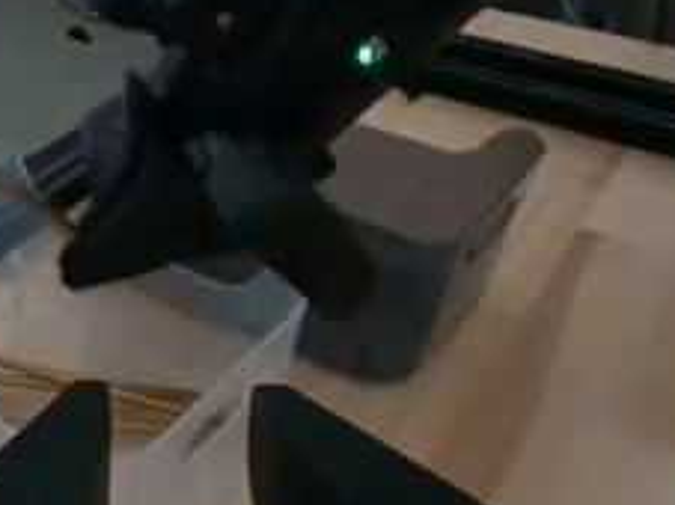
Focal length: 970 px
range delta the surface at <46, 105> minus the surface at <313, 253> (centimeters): 218.1
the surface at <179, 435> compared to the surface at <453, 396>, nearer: surface at <179, 435>
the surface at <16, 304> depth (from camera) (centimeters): 46.6
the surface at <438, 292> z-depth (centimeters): 43.1
